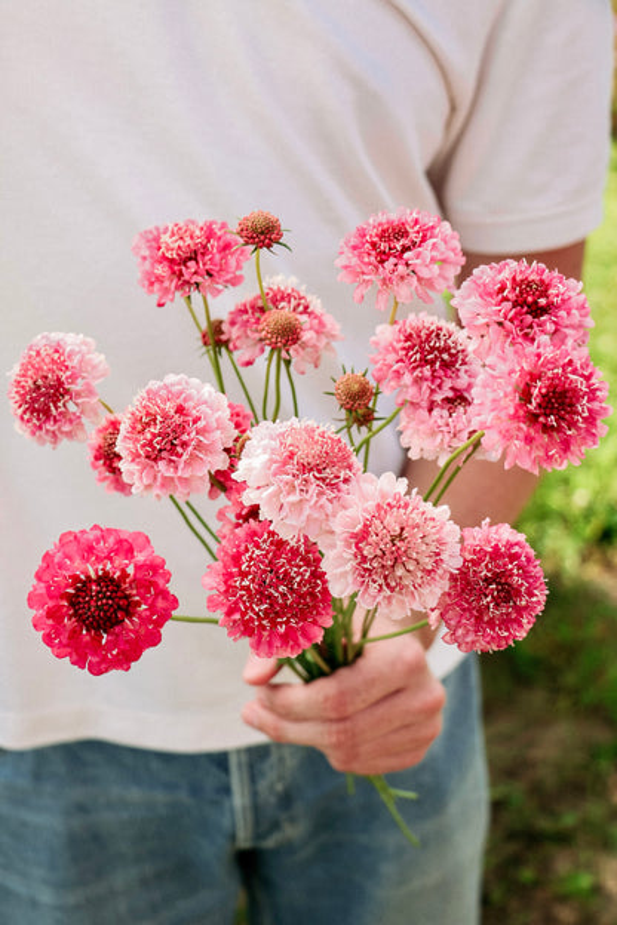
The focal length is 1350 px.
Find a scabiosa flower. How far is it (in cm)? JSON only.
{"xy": [390, 549], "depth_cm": 57.2}
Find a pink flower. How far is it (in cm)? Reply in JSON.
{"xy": [101, 598], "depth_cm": 57.9}
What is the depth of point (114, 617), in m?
0.58
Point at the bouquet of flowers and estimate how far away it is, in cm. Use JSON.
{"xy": [316, 472], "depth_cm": 57.6}
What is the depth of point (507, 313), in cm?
58.3
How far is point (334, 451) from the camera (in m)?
0.59
